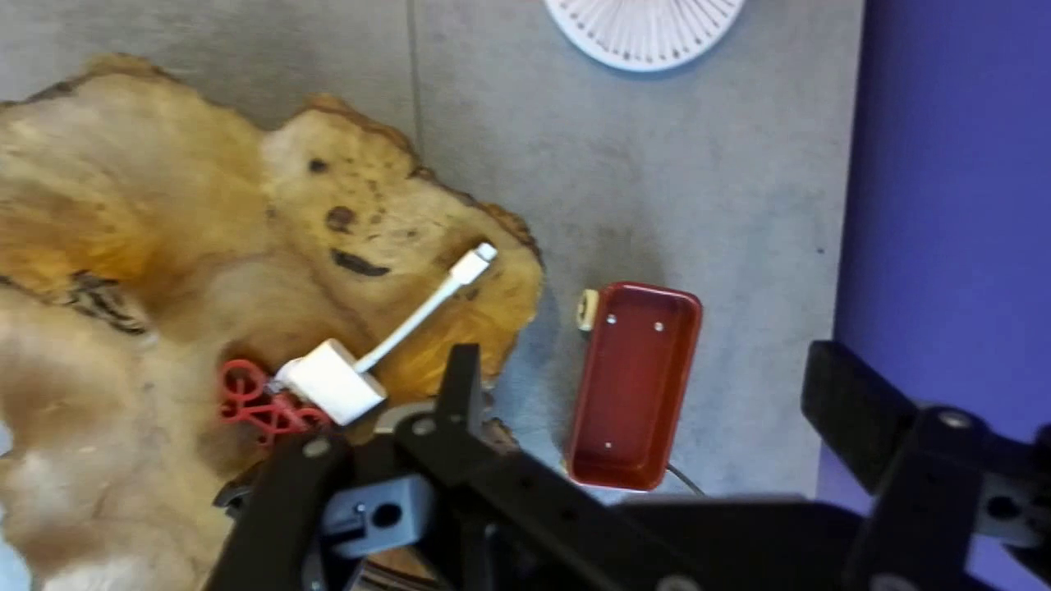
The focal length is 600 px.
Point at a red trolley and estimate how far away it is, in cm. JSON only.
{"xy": [637, 386], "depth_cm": 32.6}
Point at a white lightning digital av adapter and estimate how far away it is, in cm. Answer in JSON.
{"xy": [333, 382], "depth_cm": 27.7}
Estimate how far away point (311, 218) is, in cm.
24.9
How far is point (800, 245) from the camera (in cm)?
32.3
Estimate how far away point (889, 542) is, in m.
0.076
